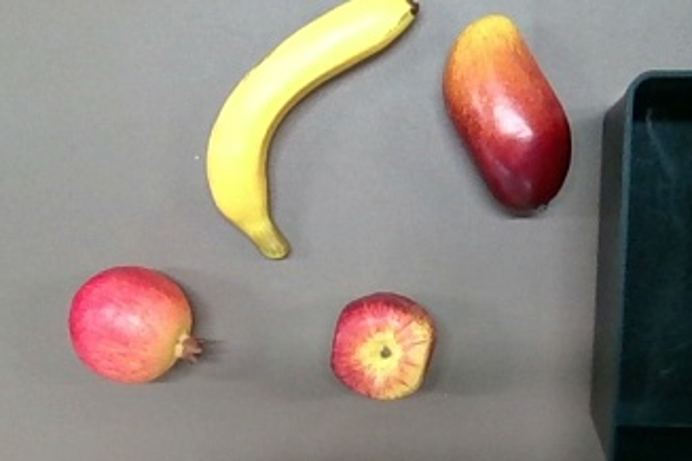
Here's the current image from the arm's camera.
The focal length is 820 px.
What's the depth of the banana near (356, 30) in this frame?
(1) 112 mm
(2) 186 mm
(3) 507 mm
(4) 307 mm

(3) 507 mm

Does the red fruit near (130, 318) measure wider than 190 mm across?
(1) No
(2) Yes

(1) No

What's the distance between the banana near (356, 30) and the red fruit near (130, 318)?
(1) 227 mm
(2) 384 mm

(1) 227 mm

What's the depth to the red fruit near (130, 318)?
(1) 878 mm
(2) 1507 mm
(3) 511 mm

(3) 511 mm

